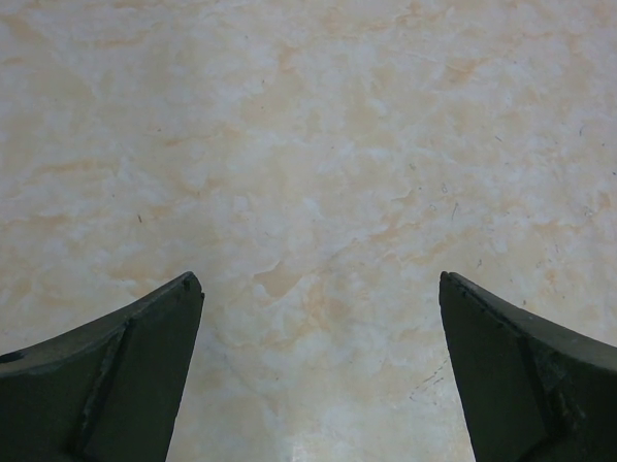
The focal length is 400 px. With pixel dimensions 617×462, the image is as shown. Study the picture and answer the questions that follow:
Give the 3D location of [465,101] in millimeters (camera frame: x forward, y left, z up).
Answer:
(435, -172, 142)

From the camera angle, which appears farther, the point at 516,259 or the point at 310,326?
the point at 516,259

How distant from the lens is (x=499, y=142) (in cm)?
42.1

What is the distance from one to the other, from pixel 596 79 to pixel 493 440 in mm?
519

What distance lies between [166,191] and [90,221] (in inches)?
2.75

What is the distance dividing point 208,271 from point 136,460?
0.851 feet

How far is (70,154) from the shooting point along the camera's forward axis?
0.38m

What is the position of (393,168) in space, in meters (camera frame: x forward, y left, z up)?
(0.401, -0.085, 0.062)

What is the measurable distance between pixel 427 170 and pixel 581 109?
0.21 metres

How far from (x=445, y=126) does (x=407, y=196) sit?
9.6 centimetres

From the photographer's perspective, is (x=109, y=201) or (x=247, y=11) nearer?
(x=109, y=201)

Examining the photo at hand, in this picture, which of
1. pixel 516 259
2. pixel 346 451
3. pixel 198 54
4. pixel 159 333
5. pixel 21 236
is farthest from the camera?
pixel 198 54

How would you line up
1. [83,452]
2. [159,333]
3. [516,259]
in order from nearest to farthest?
[83,452]
[159,333]
[516,259]

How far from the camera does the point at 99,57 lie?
0.41m

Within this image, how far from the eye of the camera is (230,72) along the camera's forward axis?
1.380 feet

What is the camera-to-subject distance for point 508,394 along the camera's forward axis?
9.3cm

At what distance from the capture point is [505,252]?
15.05 inches

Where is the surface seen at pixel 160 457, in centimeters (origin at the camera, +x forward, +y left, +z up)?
(11.3, 4.2, -6.4)

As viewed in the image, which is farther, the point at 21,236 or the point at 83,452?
the point at 21,236

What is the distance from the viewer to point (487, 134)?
42.3 centimetres

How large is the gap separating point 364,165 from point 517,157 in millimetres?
166

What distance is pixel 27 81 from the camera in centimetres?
39.8

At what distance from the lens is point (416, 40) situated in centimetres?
45.6
